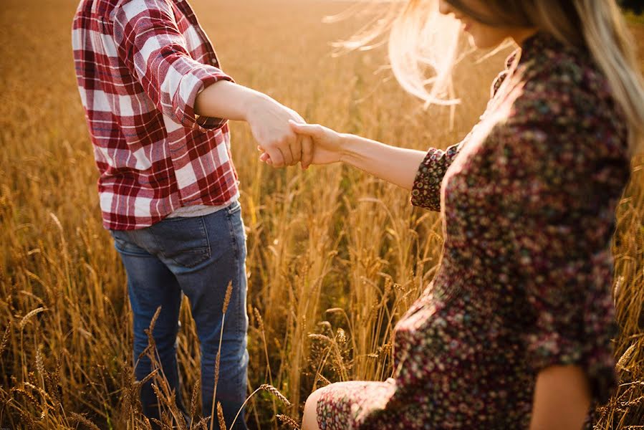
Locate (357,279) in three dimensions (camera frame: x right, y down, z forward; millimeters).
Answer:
(129, 239, 1703)

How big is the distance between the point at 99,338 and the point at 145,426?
101 centimetres

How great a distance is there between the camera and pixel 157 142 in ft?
3.75

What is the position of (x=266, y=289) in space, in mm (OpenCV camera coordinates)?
(-239, 320, 1976)

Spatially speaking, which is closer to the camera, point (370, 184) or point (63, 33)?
point (370, 184)

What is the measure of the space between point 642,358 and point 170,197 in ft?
5.48

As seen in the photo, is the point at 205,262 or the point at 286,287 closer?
the point at 205,262

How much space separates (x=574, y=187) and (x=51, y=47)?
38.2 feet

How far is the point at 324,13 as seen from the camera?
22500mm

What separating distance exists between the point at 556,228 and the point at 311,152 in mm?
623

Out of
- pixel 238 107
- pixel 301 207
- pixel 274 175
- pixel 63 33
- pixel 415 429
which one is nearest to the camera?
pixel 415 429

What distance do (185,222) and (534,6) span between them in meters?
0.89

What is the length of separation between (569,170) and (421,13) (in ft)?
2.33

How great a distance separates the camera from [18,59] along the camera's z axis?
818 cm

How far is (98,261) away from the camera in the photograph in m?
2.23

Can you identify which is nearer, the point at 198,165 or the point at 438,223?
the point at 198,165

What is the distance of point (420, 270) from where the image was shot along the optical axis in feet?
4.97

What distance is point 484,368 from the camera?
698 mm

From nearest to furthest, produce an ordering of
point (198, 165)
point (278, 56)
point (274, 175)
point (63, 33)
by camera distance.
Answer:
point (198, 165) → point (274, 175) → point (278, 56) → point (63, 33)

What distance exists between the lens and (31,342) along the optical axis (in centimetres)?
190

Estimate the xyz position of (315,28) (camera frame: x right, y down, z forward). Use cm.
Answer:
(-22, -631, 1561)

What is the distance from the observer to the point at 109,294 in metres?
2.19

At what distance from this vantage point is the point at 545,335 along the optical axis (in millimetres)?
593
